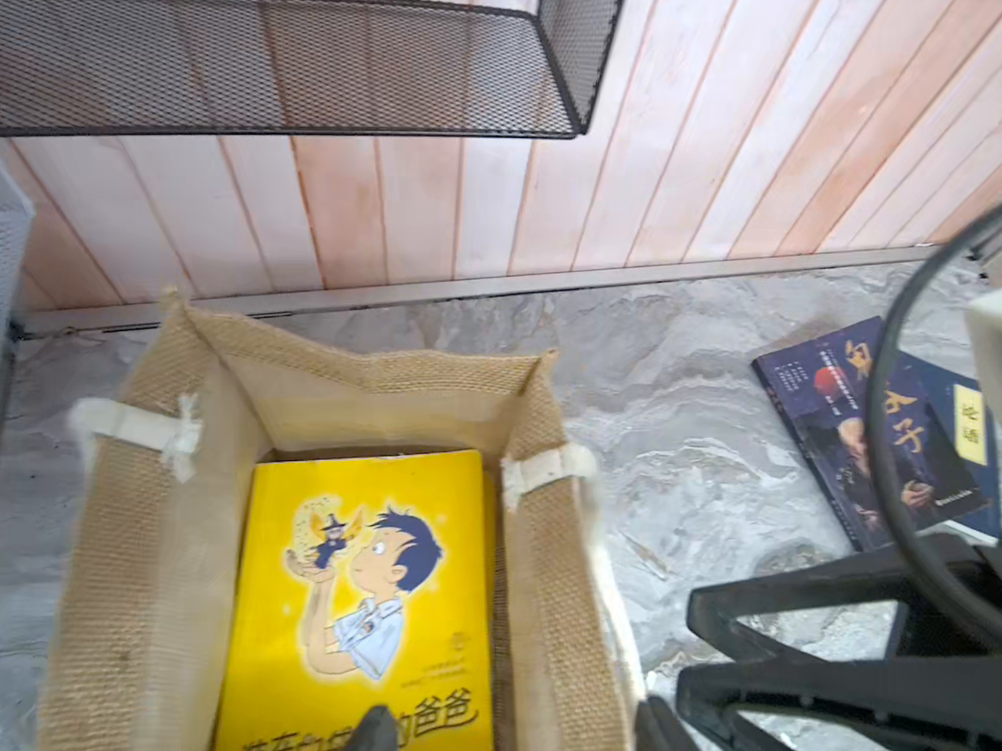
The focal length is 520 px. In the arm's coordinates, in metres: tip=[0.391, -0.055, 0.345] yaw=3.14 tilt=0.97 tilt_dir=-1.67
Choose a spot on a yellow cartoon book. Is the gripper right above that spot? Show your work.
Yellow cartoon book: at (360, 594)
Going straight down, the gripper lands at: (460, 722)
Offset right in the image: about -0.061 m
Offset up in the image: about 0.062 m
Image right, in the arm's axes = (cos(yaw), sin(yaw)) = (cos(3.14), sin(3.14)) = (-1.000, 0.002)
Image up, in the arm's axes = (-sin(yaw), cos(yaw)) = (-0.002, -1.000)
Move = offset right * image right + offset up * image up = -0.061 * (-1.000, 0.002) + 0.062 * (-0.002, -1.000) = (0.061, -0.062) m
New position = tip + move = (0.391, -0.055) + (0.061, -0.062) = (0.452, -0.117) m
Length of the move = sqrt(0.061^2 + (-0.062)^2) = 0.087 m
Lined up (within 0.02 m)? 0.087 >= 0.02, so no
